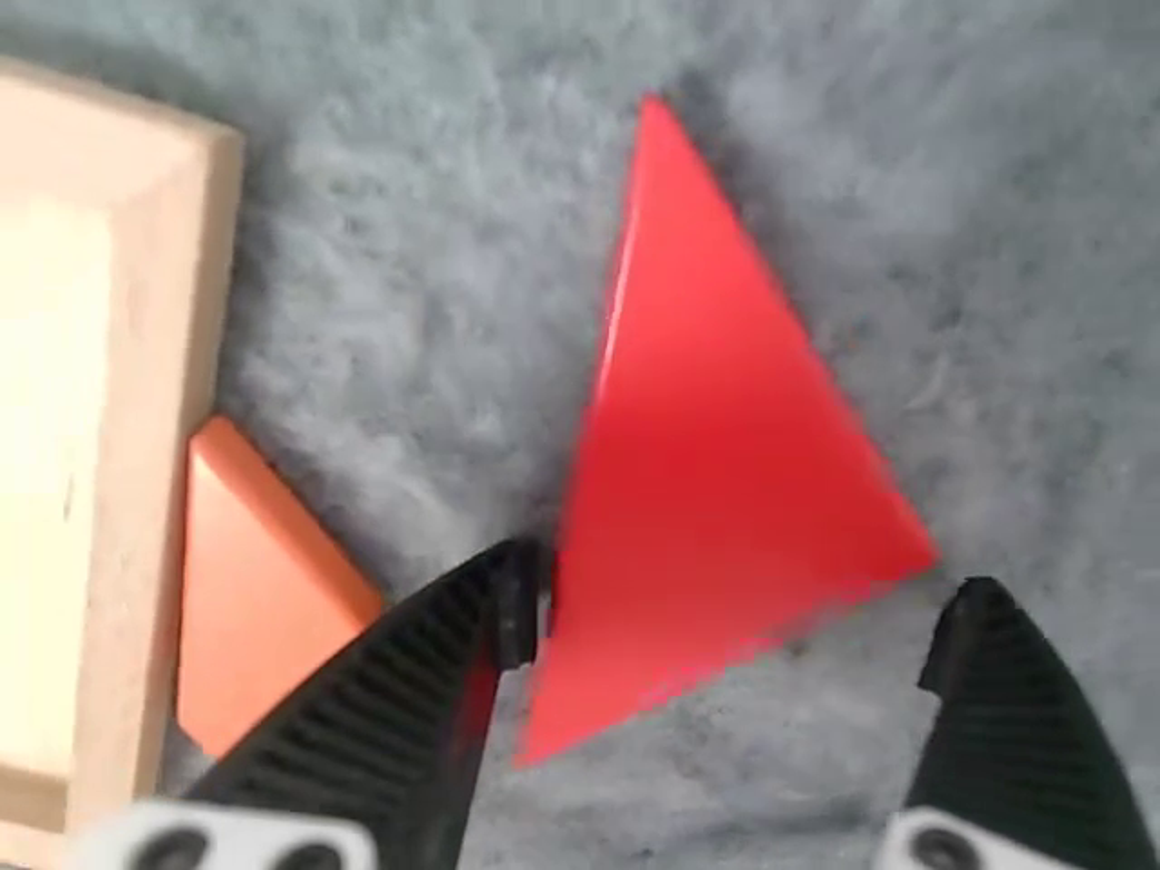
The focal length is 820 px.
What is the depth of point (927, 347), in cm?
10.8
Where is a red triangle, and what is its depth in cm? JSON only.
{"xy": [725, 455], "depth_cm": 10.5}
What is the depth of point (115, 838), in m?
0.070
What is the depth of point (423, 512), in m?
0.119
